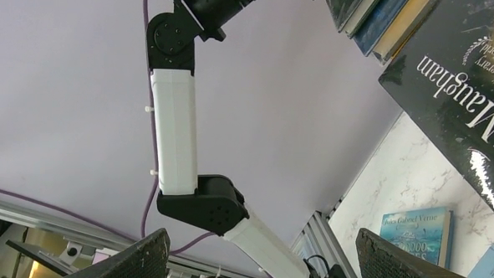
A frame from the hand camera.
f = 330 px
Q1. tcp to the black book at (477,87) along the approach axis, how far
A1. 21 mm

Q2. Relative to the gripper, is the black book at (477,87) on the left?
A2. nope

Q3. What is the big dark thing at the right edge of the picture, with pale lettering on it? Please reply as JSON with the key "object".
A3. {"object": "book"}

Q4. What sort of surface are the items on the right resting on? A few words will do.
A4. A white, marble-patterned tabletop

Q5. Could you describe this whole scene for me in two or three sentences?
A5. The view is tilted, with several books on the right side, including one with the name Maugham printed upside down in large letters. A white and black robot arm with a purple cable behind it stands out against a plain pale background. Dark gripper tips poke in along the bottom edge.

